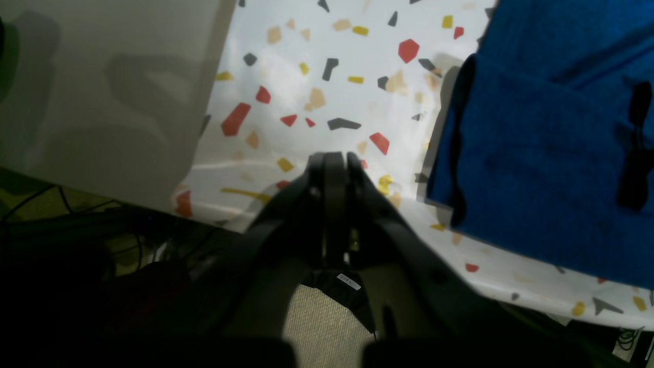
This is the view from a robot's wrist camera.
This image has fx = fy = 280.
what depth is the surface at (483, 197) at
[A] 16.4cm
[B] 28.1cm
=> [A] 16.4cm
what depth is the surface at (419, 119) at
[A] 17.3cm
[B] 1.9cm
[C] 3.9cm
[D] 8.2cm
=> [A] 17.3cm
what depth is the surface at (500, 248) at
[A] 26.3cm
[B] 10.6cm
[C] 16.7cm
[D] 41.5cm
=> [C] 16.7cm
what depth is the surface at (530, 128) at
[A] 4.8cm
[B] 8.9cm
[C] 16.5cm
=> [C] 16.5cm
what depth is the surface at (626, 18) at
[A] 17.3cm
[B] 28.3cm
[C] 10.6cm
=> [A] 17.3cm
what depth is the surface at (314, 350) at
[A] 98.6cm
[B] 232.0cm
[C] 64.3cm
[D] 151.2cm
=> [A] 98.6cm
